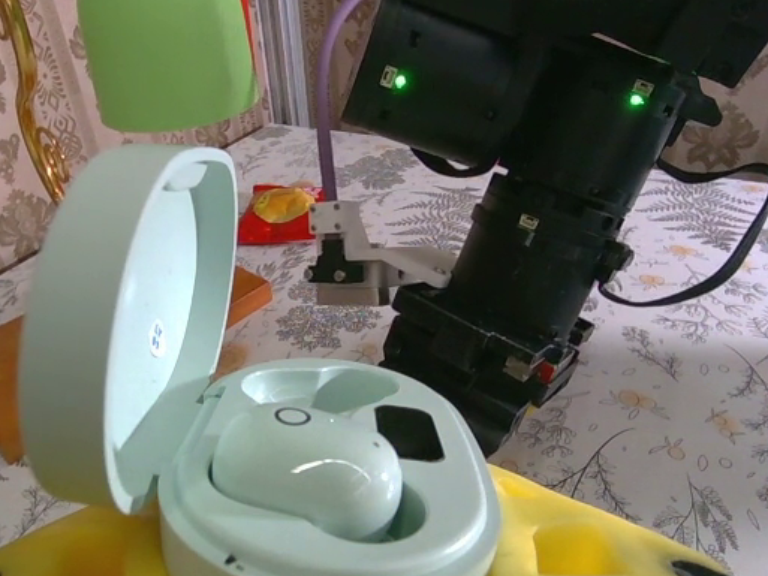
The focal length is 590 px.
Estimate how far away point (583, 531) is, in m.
0.067
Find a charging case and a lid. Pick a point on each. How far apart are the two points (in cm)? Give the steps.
Charging case: pixel (126, 415), depth ~ 7.5 cm
Lid: pixel (165, 223), depth ~ 8.4 cm
Gap across the image ~ 2.6 cm
Depth gap = 8.4 - 7.5 = 0.9 cm
Straight-line distance = sqrt(gap across the image**2 + depth gap**2) = sqrt(2.6**2 + 0.9**2) = 2.8 cm
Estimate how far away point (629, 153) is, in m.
0.214
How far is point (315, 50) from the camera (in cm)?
81.2
